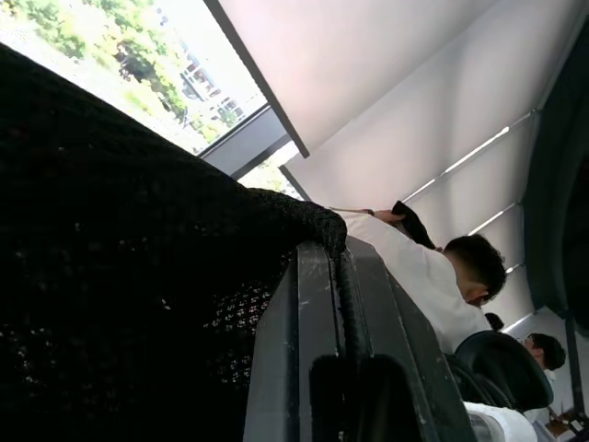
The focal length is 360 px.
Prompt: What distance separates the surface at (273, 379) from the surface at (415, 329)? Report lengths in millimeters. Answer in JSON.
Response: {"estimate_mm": 28}

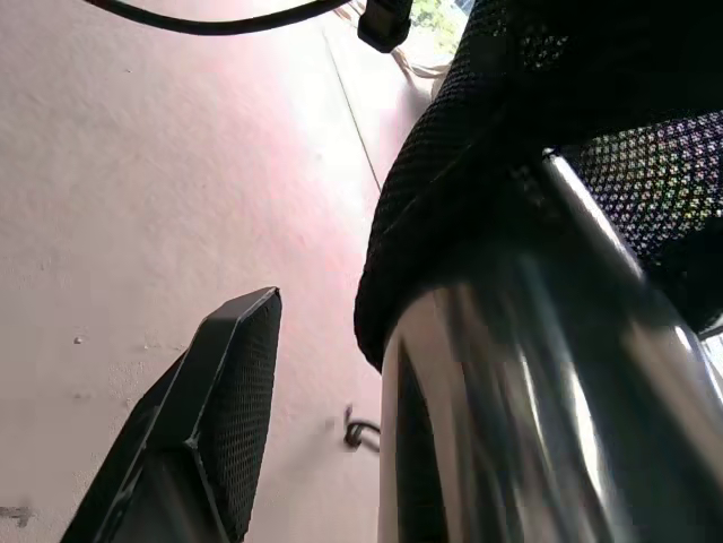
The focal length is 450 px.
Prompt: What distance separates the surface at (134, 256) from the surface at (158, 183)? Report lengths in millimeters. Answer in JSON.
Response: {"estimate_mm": 46}

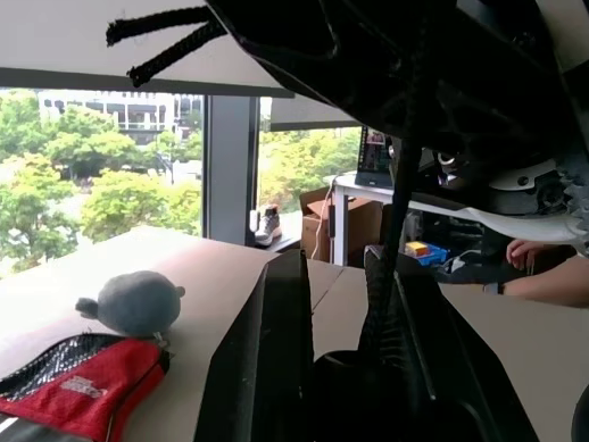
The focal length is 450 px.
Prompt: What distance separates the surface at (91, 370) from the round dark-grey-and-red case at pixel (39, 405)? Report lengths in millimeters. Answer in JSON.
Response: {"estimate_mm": 42}

